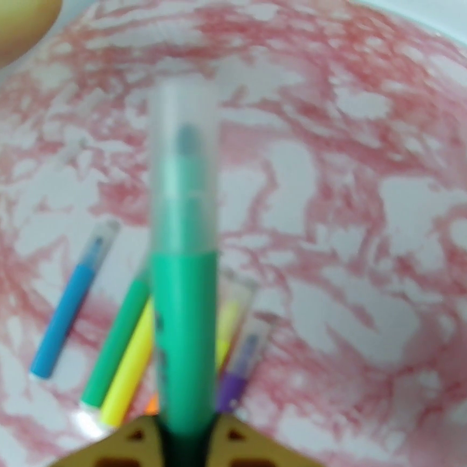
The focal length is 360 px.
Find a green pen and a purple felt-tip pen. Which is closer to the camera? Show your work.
Green pen: at (183, 137), depth ≈ 6.7 cm
Purple felt-tip pen: at (255, 332), depth ≈ 21.1 cm
Depths: 6.7 < 21.1
Closer to the camera: green pen
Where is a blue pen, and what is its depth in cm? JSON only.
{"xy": [84, 273], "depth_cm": 26.2}
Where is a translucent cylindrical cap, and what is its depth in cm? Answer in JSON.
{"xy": [183, 104], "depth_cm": 6.6}
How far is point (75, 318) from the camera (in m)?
0.261
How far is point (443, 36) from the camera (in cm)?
24.6
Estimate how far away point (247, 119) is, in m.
0.277
